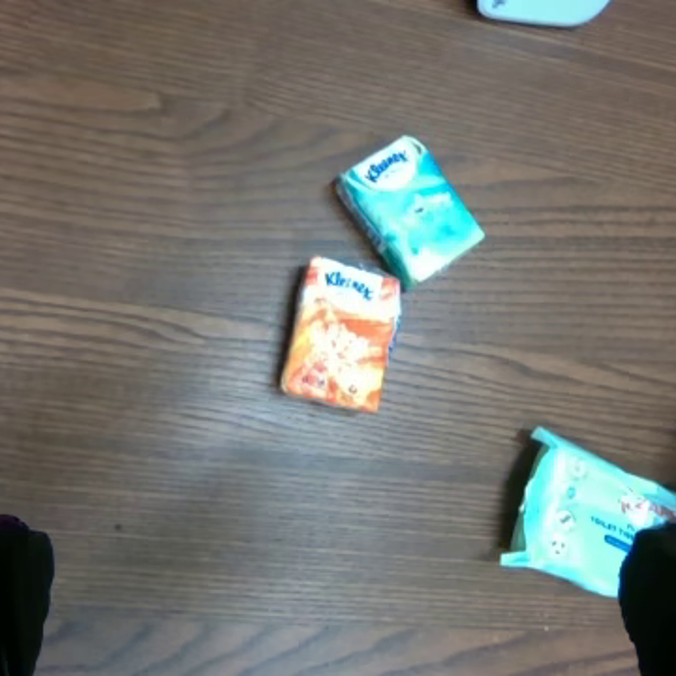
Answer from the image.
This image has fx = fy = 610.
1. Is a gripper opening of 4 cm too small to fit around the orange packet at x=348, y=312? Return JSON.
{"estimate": true}
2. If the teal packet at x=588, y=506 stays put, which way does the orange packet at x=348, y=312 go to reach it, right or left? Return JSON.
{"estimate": "right"}
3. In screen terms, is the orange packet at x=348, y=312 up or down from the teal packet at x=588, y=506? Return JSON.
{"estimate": "up"}
